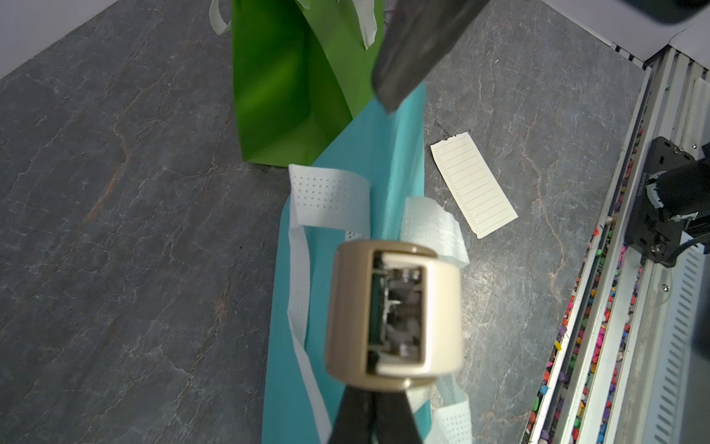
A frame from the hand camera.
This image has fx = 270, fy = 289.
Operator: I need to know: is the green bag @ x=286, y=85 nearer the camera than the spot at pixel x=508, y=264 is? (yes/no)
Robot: Yes
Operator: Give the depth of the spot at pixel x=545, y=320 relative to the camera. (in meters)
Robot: 0.331 m
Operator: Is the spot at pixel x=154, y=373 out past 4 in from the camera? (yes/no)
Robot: Yes
